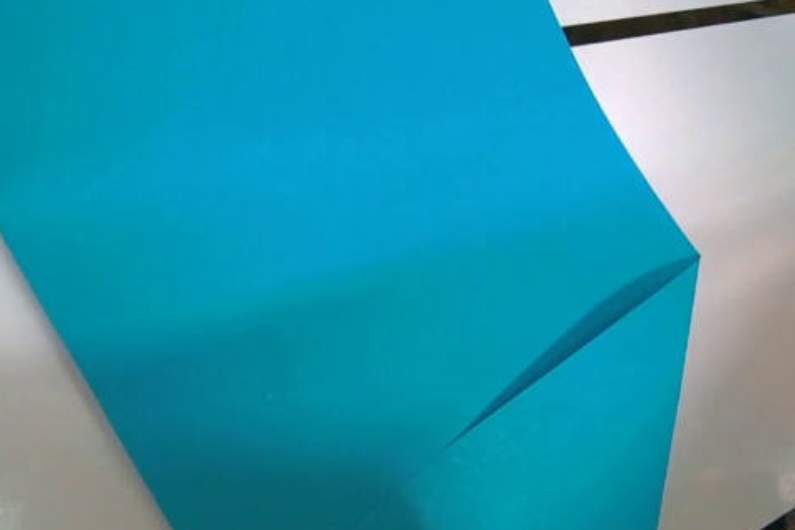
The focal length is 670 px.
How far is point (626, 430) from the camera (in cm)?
11.4
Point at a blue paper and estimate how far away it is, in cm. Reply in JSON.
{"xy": [329, 222], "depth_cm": 9.8}
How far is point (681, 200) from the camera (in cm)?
12.7
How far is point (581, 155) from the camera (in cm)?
11.8
